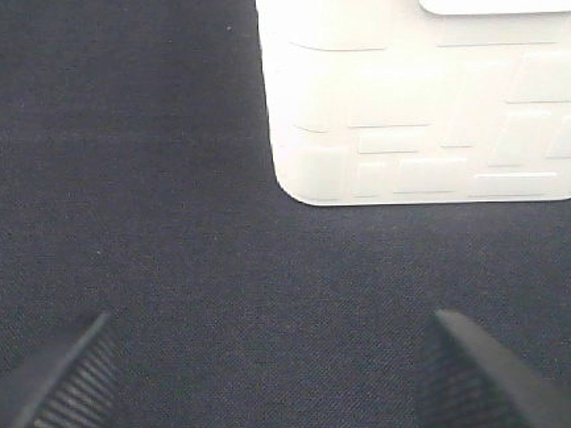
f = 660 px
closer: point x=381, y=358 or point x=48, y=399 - point x=48, y=399
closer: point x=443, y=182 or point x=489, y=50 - point x=489, y=50
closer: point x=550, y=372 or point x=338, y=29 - point x=338, y=29
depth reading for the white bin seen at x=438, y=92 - 332 millimeters
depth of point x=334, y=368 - 348 millimeters
